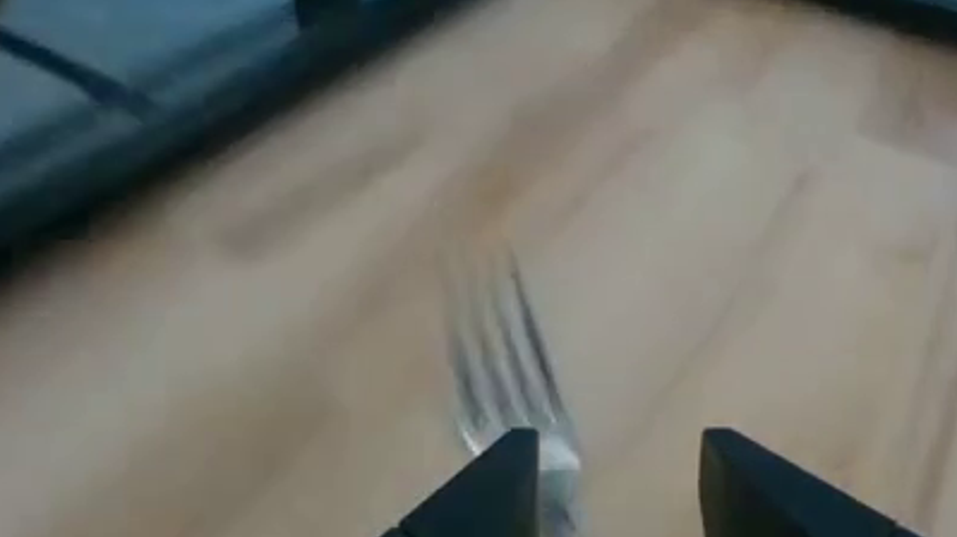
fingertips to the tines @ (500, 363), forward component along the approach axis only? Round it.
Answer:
11cm
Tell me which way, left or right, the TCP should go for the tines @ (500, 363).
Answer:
Left
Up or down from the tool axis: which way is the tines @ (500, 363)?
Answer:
Down
